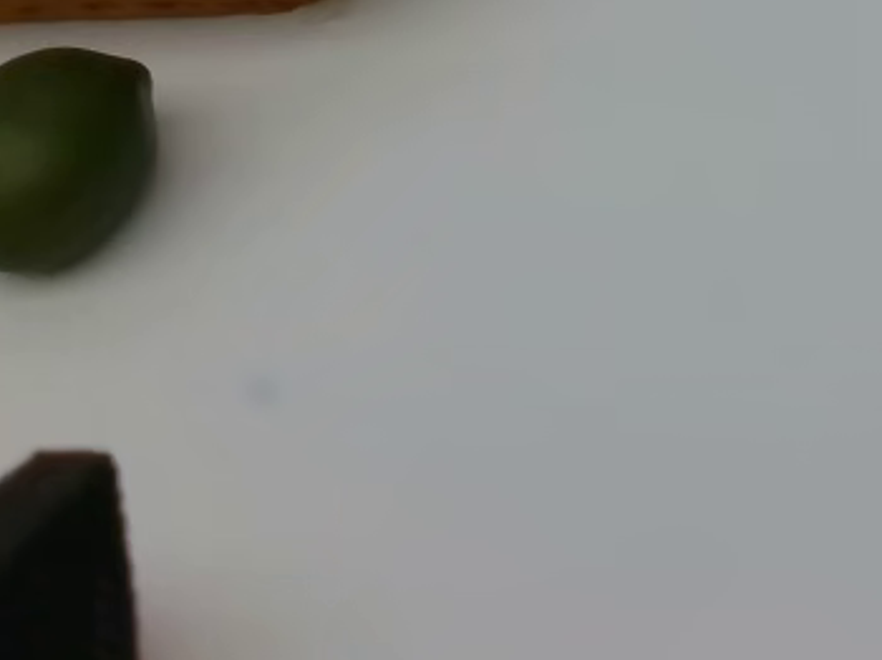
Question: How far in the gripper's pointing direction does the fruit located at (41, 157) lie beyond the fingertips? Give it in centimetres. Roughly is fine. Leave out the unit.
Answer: 31

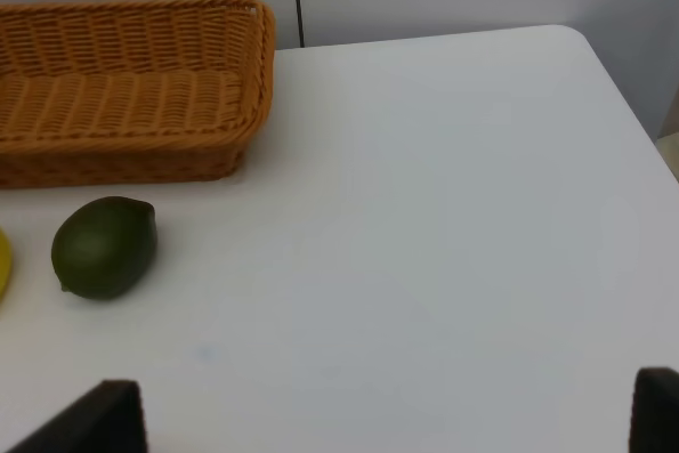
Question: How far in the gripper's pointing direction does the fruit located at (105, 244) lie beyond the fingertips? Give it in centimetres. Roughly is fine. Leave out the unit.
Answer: 31

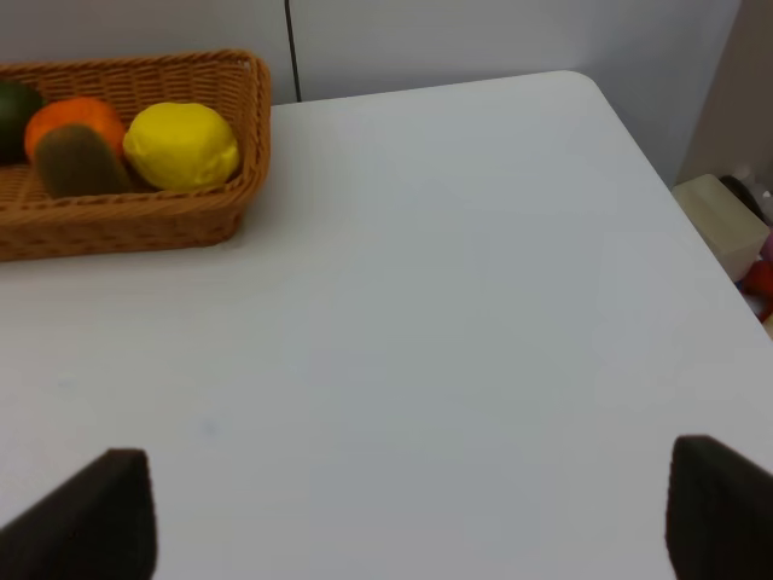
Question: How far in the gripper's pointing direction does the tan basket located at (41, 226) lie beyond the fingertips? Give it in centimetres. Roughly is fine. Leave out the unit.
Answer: 37

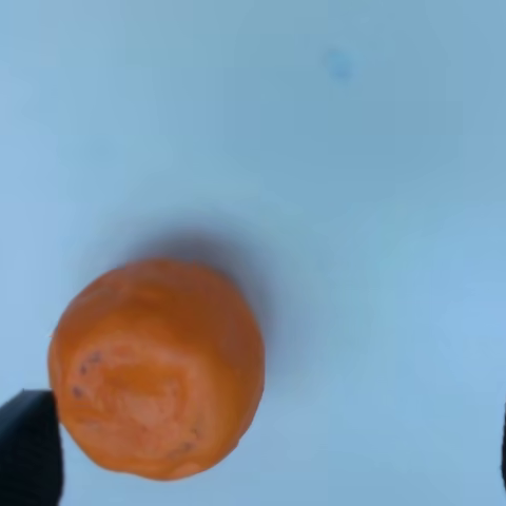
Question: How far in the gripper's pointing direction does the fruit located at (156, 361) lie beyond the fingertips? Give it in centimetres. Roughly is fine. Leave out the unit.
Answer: 6

